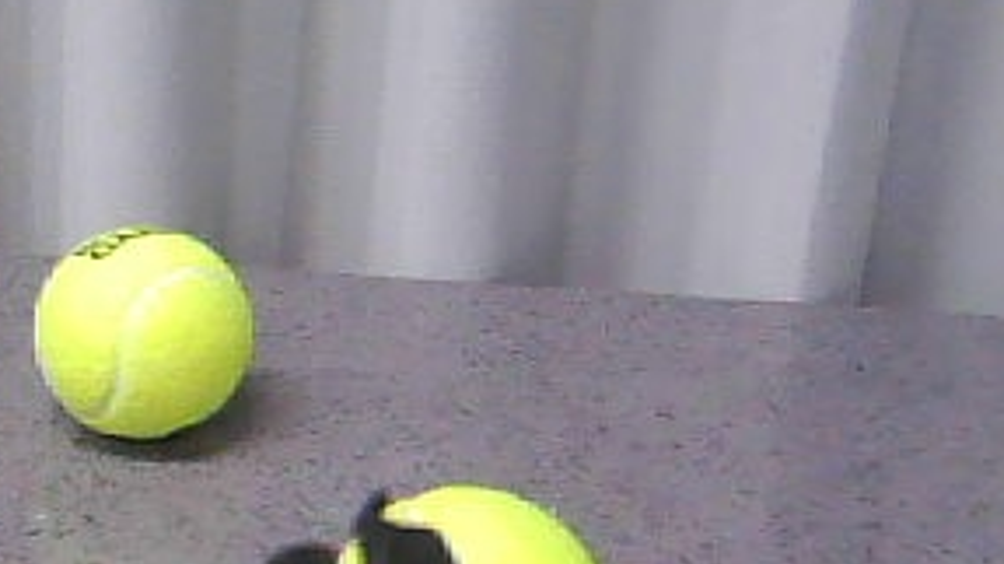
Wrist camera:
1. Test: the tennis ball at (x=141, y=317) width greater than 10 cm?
No
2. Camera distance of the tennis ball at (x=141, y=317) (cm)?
51.5 cm
